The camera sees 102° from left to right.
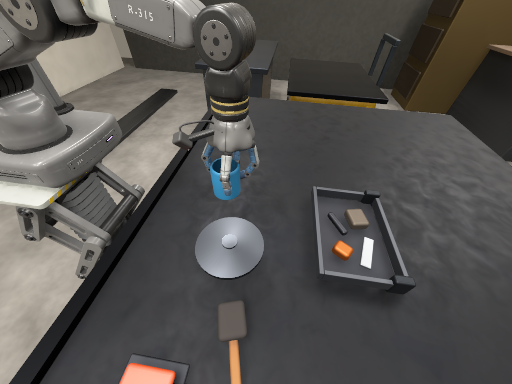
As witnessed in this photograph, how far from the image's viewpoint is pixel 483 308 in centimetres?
41.6

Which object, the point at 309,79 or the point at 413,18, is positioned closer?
the point at 309,79

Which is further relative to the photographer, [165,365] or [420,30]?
[420,30]

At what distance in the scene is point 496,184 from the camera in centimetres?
69.2

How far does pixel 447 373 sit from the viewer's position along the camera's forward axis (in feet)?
1.126

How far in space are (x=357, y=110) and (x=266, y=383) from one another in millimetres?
1159

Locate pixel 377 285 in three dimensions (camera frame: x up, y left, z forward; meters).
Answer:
(-0.188, -0.244, 0.417)

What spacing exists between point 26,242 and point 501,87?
478.8cm

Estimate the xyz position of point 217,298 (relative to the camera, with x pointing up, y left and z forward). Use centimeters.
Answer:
(-21.1, 7.6, 41.2)

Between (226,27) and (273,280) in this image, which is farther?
(273,280)

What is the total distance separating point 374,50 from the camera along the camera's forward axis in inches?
140.27

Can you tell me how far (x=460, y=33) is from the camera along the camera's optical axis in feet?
8.330

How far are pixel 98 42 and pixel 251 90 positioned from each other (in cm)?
356.5

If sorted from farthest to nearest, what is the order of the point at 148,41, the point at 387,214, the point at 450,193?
the point at 148,41 → the point at 450,193 → the point at 387,214

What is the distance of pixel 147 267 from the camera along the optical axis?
1.483 ft

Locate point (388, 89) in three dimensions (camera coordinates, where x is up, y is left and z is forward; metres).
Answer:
(1.932, -2.498, 3.922)

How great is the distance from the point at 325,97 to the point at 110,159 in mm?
2232

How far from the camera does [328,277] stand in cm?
42.3

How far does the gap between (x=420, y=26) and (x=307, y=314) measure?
4745 millimetres

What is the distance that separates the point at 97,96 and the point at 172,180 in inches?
144.96

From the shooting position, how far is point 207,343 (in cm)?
36.0

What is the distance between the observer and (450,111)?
3.092 meters

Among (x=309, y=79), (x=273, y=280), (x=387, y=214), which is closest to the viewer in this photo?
(x=273, y=280)
